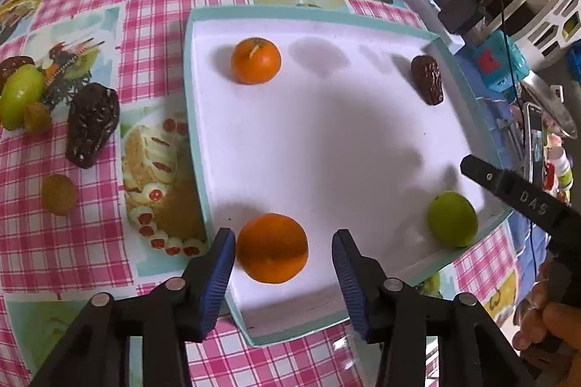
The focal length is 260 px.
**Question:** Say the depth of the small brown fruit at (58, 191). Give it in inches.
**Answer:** It's 4.5 in away.

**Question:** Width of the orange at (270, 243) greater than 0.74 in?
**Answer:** Yes.

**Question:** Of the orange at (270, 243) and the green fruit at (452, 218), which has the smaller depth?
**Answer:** The orange, I think.

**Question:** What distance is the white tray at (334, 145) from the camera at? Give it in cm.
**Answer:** Looks like 19.5 cm.

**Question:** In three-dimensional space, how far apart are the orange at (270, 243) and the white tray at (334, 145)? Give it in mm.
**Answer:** I get 98 mm.

